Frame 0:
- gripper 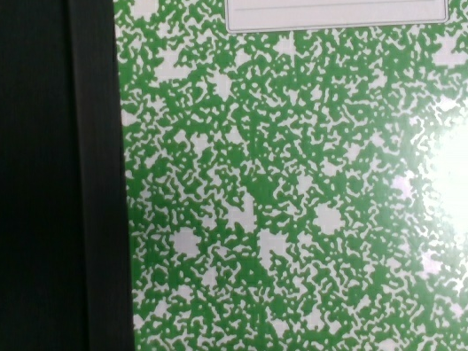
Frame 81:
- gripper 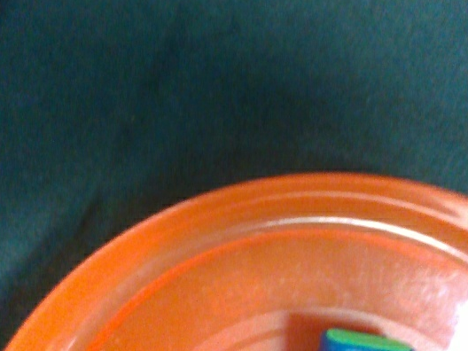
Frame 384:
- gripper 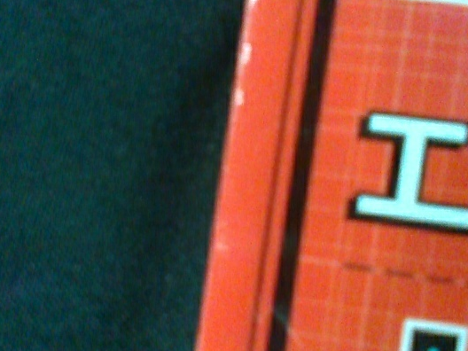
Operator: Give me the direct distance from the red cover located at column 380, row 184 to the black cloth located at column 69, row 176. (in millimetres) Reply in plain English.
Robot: Straight-line distance, the red cover located at column 380, row 184 to the black cloth located at column 69, row 176: 35 mm.
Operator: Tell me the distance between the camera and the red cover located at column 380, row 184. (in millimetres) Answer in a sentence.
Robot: The range from the camera to the red cover located at column 380, row 184 is 54 mm.
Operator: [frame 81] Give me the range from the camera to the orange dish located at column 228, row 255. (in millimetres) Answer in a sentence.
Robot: The orange dish located at column 228, row 255 has a depth from the camera of 150 mm.
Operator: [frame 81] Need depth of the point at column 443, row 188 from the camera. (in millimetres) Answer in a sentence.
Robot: The scene depth at the point at column 443, row 188 is 152 mm.
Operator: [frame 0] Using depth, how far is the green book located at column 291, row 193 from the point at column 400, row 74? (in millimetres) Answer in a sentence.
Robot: The point at column 400, row 74 lies at a distance from the green book located at column 291, row 193 of about 65 mm.
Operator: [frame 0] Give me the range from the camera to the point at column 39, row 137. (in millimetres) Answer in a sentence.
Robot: The point at column 39, row 137 sits 226 mm from the camera.
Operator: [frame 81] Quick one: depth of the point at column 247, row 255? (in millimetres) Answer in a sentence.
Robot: The distance between the lens and the point at column 247, row 255 is 150 mm.
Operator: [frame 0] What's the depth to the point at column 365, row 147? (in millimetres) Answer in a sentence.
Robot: The distance from the camera to the point at column 365, row 147 is 221 mm.
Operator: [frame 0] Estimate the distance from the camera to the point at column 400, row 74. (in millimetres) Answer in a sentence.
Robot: The z-distance from the camera to the point at column 400, row 74 is 221 mm.
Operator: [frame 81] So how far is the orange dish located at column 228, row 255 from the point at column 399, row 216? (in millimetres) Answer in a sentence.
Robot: The orange dish located at column 228, row 255 and the point at column 399, row 216 sit about 47 mm from each other.
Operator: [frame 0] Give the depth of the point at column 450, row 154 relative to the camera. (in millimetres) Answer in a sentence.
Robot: From where the picture was taken, the point at column 450, row 154 is about 222 mm away.
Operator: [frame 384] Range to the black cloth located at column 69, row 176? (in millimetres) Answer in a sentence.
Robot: The distance between the lens and the black cloth located at column 69, row 176 is 63 mm.
